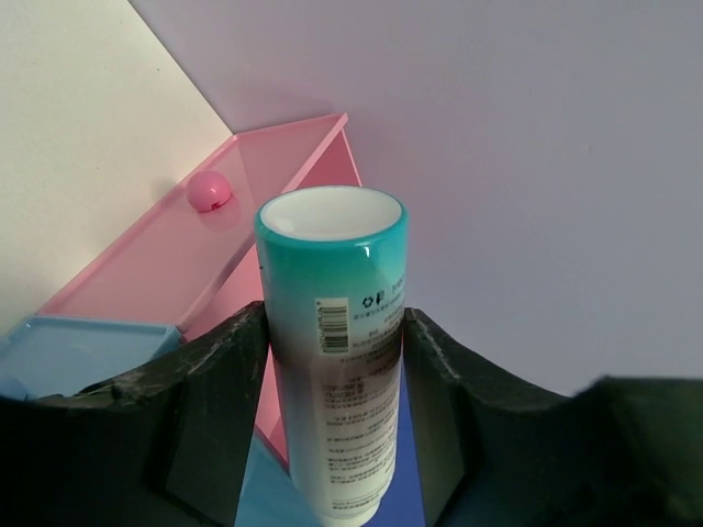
<question>Relative to the gripper, how far over to the left or right is the small pink ball? Use a full sentence.</question>
<answer>Seen from the wrist camera, the small pink ball is offset from the fingertips by 5.4 centimeters to the left.</answer>
<question>What's the along-axis gap between the gripper tips and the small pink ball? Use a full sentence.</question>
<answer>Along where the gripper points, the separation between its tips and the small pink ball is 5.7 centimeters.</answer>
